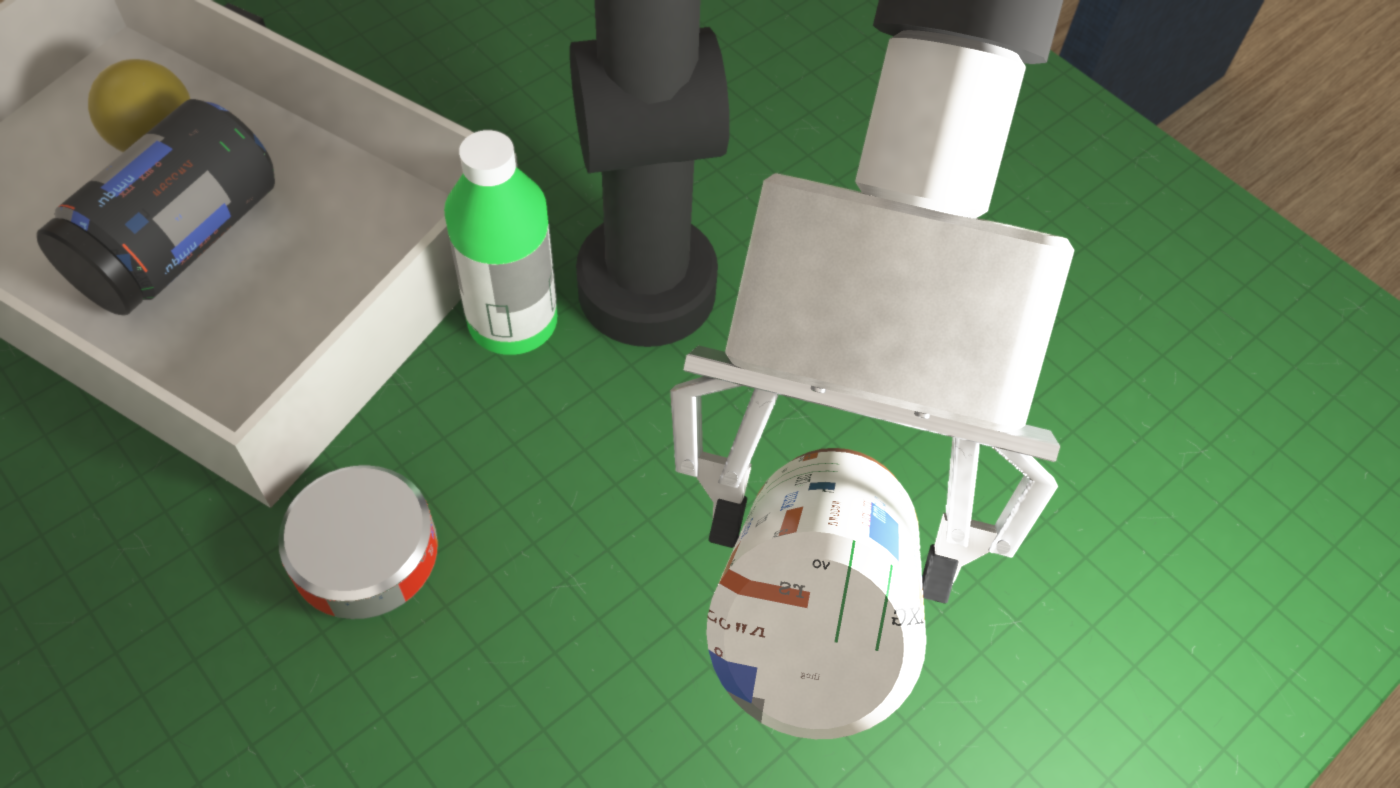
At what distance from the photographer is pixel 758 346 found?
15.30 inches

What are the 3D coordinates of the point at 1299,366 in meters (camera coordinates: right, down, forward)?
(0.403, -0.018, 0.817)

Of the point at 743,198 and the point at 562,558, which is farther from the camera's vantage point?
the point at 743,198

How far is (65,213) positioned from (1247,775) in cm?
76.7

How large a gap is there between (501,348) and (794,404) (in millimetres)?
194

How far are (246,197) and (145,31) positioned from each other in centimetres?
22.8

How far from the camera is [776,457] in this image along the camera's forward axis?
763 mm

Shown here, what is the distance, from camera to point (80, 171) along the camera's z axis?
0.862 metres

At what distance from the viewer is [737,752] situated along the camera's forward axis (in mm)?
664

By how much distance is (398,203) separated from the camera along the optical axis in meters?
0.858

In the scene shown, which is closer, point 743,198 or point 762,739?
point 762,739

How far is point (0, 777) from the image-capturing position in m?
0.641

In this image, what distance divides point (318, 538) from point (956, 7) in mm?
480

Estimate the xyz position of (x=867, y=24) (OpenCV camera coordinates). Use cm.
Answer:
(13.5, -29.8, 98.1)

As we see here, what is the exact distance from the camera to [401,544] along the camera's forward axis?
68.4 centimetres

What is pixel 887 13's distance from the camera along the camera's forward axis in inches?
14.49
